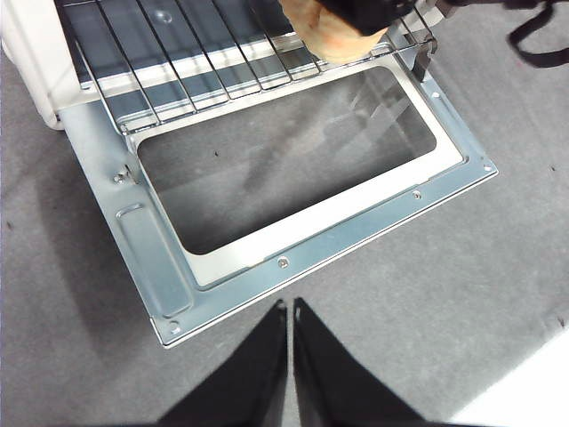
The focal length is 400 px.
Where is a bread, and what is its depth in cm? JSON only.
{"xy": [329, 36], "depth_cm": 25.4}
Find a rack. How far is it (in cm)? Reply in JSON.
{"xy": [273, 61], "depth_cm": 32.1}
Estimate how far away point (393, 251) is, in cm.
33.4
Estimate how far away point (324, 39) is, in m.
0.257
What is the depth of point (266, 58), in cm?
31.9
